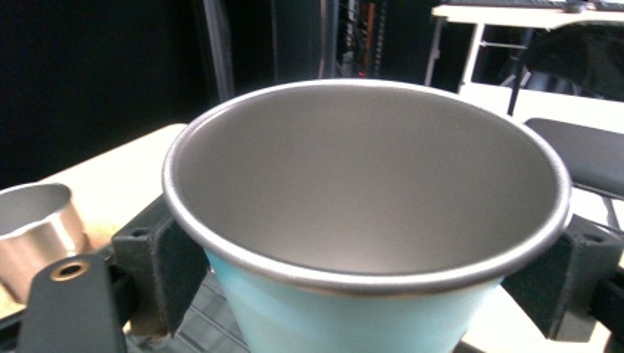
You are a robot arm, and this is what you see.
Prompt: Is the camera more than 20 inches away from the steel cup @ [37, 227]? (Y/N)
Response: N.

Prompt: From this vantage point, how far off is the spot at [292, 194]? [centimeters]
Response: 12.9 centimeters.

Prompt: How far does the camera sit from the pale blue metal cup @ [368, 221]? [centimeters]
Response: 13.7 centimeters.

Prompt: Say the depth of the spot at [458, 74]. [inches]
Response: 67.3 inches.

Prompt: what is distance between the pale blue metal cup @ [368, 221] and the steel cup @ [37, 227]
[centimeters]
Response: 26.1 centimeters.

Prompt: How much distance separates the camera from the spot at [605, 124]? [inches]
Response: 47.6 inches.

